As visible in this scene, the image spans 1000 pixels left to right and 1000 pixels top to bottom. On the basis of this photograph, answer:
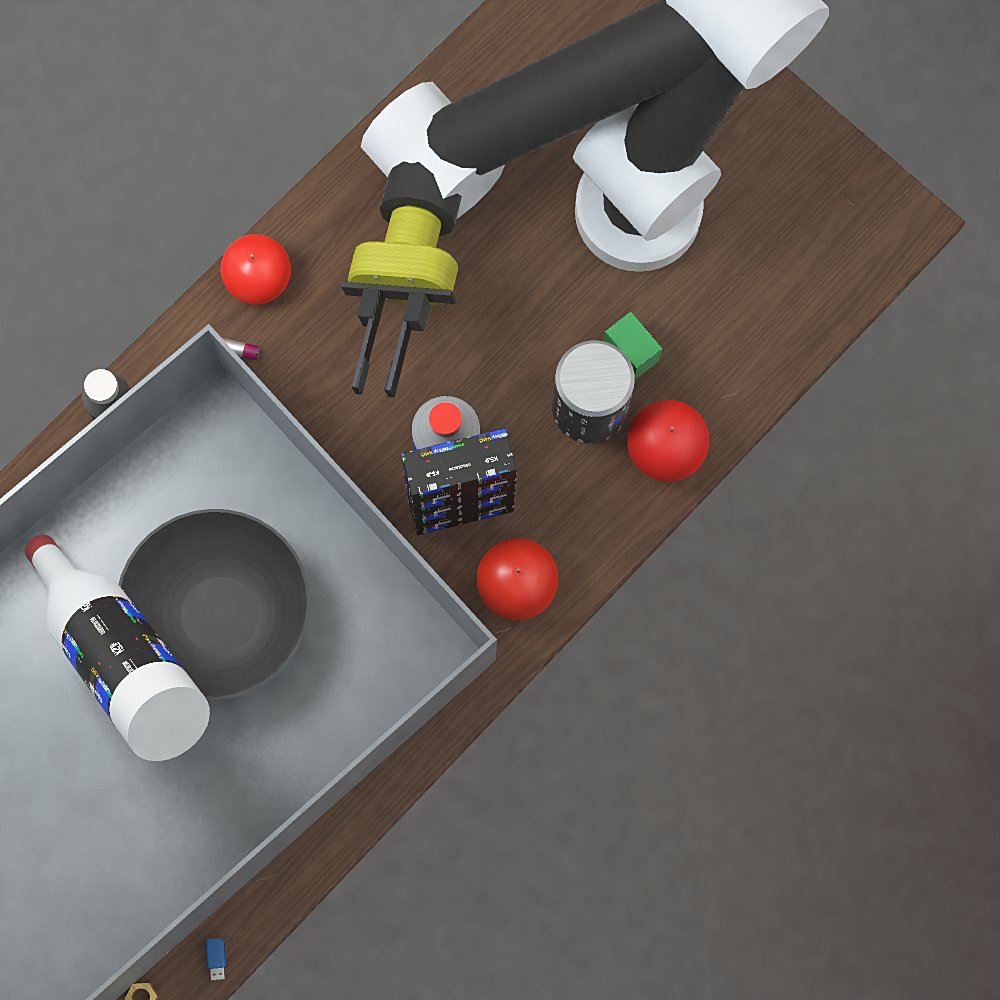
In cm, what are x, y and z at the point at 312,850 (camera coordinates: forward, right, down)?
(214.1, -17.5, 32.8)

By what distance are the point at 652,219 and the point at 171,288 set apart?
111.8 centimetres

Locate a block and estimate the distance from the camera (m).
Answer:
[634,343], 2.209 m

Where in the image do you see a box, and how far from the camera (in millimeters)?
(460, 481), 2045 millimeters

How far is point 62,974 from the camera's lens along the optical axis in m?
2.11

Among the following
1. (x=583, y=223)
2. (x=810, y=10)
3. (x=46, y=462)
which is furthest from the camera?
(x=583, y=223)

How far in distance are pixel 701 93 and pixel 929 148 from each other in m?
1.20

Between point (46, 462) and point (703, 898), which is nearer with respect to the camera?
point (46, 462)

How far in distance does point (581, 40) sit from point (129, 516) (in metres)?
0.63

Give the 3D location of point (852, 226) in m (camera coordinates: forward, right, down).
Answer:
(2.284, 0.352, -0.273)

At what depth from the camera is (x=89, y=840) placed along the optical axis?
2.14m

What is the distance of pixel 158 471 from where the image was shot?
221.8 cm

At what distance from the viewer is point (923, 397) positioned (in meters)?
3.05

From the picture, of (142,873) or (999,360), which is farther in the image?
(999,360)

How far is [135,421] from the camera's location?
218.4 cm

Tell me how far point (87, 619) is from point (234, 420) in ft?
0.96

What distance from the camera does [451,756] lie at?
216.2 centimetres

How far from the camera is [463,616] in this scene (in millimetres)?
2107

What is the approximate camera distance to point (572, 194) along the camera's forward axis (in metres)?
2.29
